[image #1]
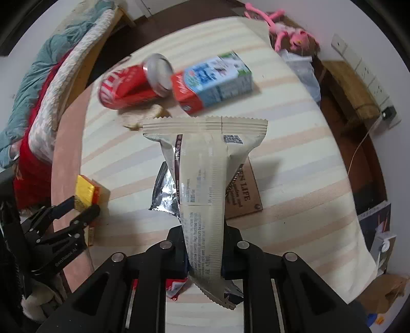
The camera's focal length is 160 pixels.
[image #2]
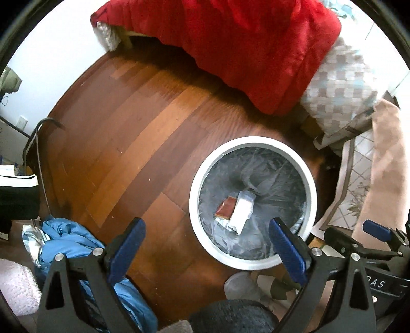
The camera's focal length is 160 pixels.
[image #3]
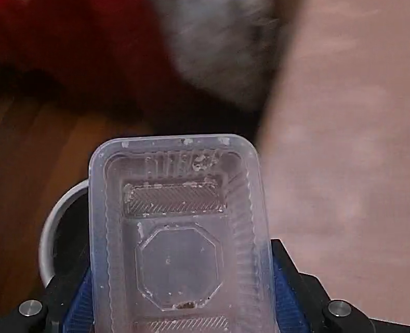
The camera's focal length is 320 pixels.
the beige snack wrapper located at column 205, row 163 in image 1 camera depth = 6.4 cm
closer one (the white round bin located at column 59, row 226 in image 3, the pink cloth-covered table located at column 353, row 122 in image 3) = The pink cloth-covered table
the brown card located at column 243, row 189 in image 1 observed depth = 15.0 cm
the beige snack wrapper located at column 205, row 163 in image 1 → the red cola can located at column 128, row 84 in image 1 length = 17.6 cm
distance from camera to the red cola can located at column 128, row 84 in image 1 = 16.1 cm
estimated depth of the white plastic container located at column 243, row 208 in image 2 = 47.6 cm
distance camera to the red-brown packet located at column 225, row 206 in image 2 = 48.8 cm
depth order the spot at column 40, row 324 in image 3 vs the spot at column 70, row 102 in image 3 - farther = The spot at column 70, row 102 in image 3
